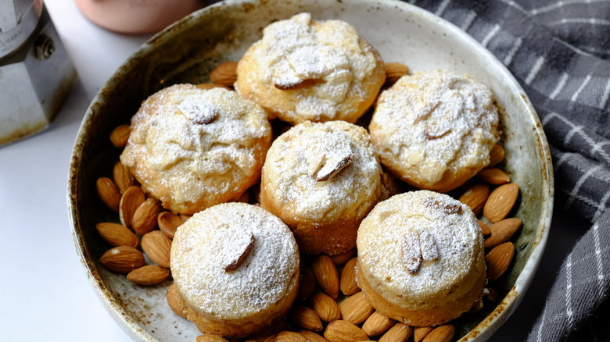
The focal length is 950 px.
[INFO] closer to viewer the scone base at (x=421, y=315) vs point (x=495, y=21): The scone base at (x=421, y=315)
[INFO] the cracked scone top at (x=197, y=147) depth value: 48 cm
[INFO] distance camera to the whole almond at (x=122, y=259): 48 cm
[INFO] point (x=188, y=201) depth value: 48 cm
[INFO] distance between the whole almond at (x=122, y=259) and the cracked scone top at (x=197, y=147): 7 cm
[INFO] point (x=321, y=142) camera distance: 47 cm
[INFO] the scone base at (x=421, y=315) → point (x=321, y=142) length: 10 cm
